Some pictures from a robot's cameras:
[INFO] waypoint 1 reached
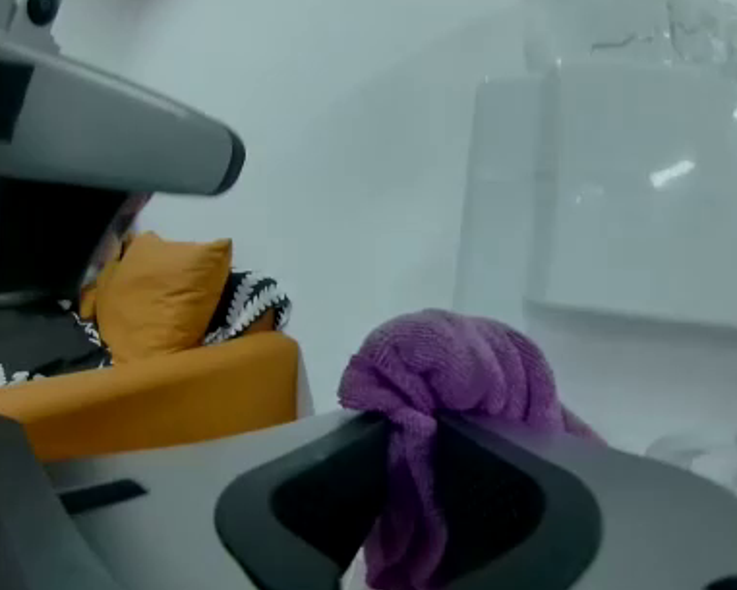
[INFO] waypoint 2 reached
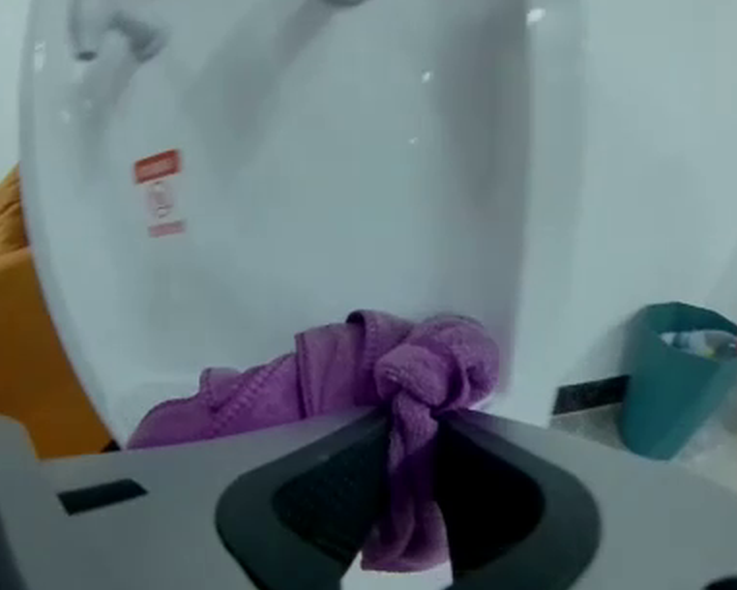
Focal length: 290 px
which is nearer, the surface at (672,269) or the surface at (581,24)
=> the surface at (581,24)
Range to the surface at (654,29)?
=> roughly 0.236 metres
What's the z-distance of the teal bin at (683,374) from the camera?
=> roughly 0.348 metres
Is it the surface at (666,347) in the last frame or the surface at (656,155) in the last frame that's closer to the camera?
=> the surface at (656,155) in the last frame
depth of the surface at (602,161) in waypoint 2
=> roughly 0.367 metres
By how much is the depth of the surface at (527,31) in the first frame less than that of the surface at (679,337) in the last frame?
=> 0.069 metres
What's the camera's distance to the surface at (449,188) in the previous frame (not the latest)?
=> roughly 0.466 metres
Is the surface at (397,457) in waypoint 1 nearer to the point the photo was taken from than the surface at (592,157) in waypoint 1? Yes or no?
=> yes
